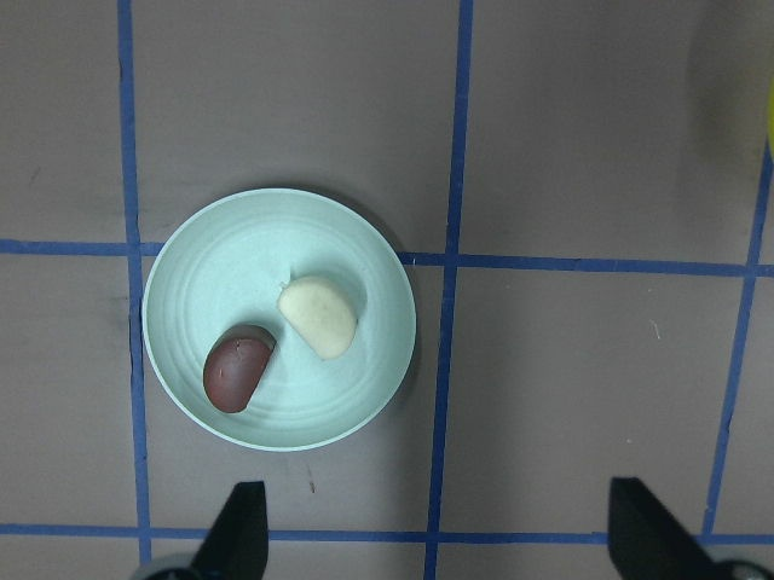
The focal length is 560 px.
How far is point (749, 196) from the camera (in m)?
0.436
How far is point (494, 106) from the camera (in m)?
0.416
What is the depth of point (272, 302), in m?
0.433
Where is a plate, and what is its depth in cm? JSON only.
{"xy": [221, 271], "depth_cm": 42.6}
